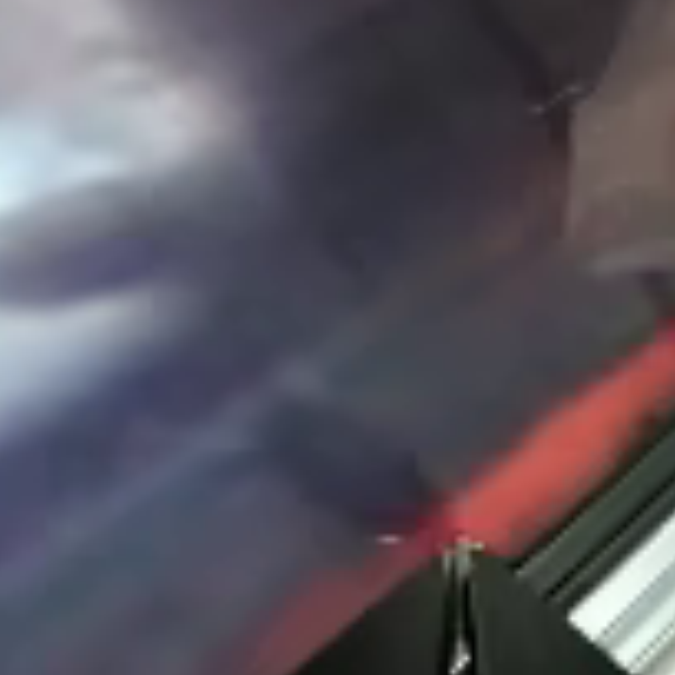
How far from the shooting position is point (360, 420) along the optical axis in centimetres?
54.8

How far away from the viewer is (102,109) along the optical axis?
1.565ft

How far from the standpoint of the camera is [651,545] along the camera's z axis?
0.596 m

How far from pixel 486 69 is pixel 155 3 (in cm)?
14.1

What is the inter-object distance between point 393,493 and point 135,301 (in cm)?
11.6

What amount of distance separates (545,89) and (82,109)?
0.628 feet

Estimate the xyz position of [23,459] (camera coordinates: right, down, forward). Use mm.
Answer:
(-95, 37, 487)

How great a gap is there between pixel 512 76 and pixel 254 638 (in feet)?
0.724

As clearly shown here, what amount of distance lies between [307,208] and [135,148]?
68mm

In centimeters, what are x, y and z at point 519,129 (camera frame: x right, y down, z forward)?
(6.7, -7.7, 58.6)

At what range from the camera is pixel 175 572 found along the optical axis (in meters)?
0.508

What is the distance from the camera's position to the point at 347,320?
1.794 feet

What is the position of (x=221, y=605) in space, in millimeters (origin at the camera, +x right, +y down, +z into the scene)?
(-37, 87, 514)

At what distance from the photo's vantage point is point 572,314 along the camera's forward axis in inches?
23.48

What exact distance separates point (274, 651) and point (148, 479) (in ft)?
0.233

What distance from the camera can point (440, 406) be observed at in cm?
56.4

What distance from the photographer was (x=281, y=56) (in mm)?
510

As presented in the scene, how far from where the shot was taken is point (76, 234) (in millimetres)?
486
